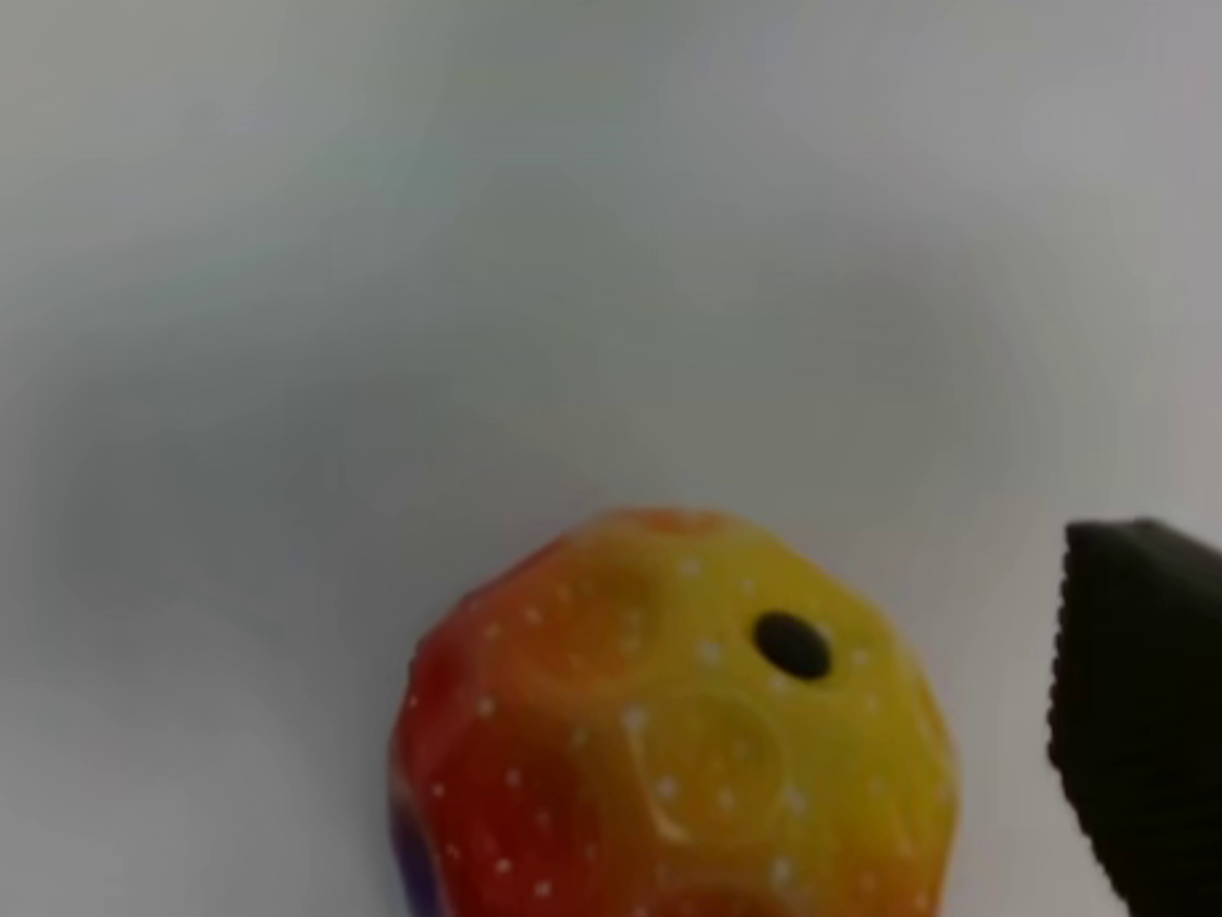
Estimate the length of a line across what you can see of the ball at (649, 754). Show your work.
Physical size ≈ 6.3 cm
Endpoints: (391, 754), (952, 754)
Size in the image = 952 − 391 = 561 px
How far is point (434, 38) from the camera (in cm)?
25.5
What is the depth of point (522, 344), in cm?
23.4
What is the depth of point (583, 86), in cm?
25.3
